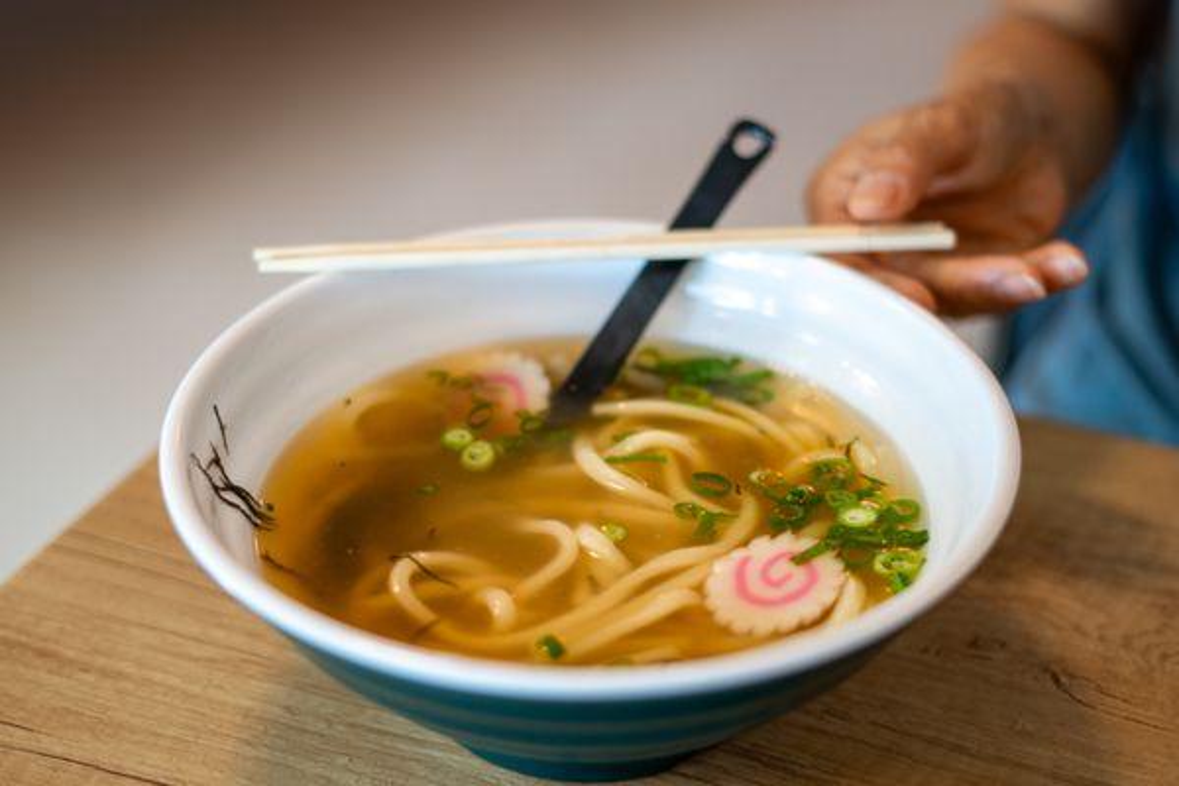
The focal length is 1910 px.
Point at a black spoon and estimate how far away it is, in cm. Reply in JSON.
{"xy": [659, 274], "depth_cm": 52.5}
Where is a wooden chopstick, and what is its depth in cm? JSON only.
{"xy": [602, 248], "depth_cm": 50.5}
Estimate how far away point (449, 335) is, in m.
0.529
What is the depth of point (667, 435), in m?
0.505
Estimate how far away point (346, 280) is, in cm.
49.8
